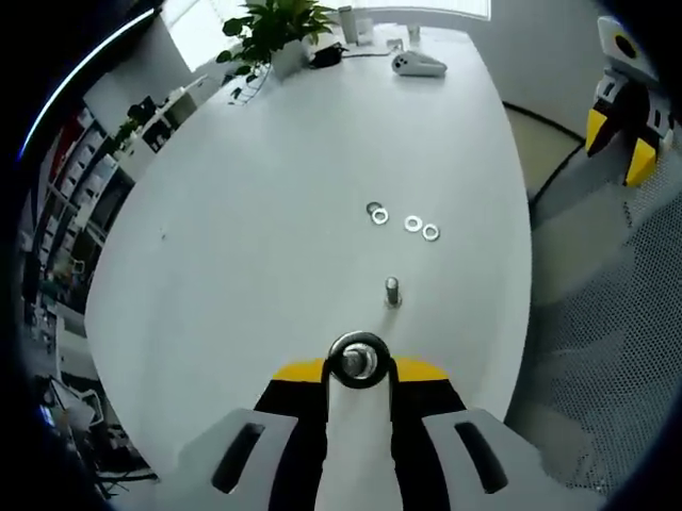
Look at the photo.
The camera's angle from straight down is 28 deg.
